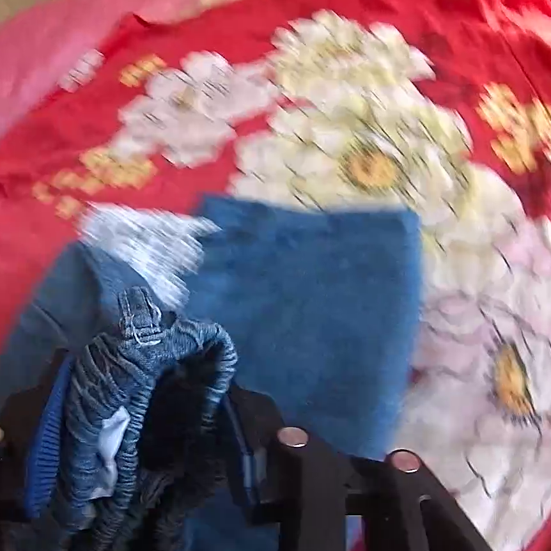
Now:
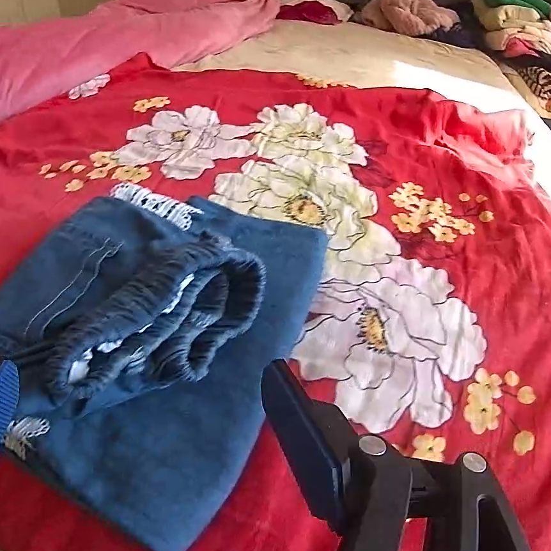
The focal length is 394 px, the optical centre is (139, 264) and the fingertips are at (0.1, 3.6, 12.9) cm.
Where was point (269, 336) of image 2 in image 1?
[349, 440]
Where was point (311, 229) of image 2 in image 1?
[388, 205]
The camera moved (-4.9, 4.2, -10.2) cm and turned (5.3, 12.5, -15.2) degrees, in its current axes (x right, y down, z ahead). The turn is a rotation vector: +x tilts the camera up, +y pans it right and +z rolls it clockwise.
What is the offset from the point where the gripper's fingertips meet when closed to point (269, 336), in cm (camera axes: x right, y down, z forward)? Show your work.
In image 1: (349, 440)
Lens distortion: too large to triangulate
Depth by eye: about 21.3 cm
Right of the camera: about 7.4 cm
Down from the camera: about 4.1 cm
From the fingertips = (right, down, depth) - fingertips = (7.4, 4.1, 21.3) - (0.1, 3.6, 12.9) = (7.3, 0.5, 8.4) cm
Between the fingers? no
